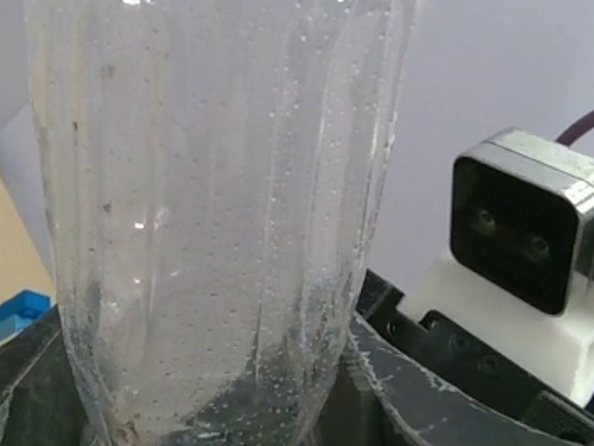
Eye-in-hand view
Operator: What's the 3D distance the point at (421, 190) to the point at (237, 10) in cm? Format: JSON
Robot: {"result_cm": 61.5}
Operator: How far is the point at (27, 225) located from the point at (437, 360) in cm? Format: JSON
Robot: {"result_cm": 72.3}
Operator: What is the true 3D distance from the point at (449, 132) to the point at (105, 184) in cm? Format: JSON
Robot: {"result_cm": 61.6}
Operator: From the camera, how far is the point at (421, 190) in cm? Format: JSON
Robot: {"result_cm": 67.5}
Operator: Can you tell how far the point at (105, 184) is from the camera in cm? Format: JSON
Robot: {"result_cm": 8.4}
Operator: Pick the nearer of the point at (449, 132) and the point at (437, 360). Format: JSON
Robot: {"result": "point at (437, 360)"}
Operator: Less than 40 cm between the lens and the point at (27, 225)? Format: JSON
Robot: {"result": false}
Operator: Give me the range from the camera to the point at (215, 100). (Unit: cm) Format: JSON
Robot: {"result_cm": 7.8}
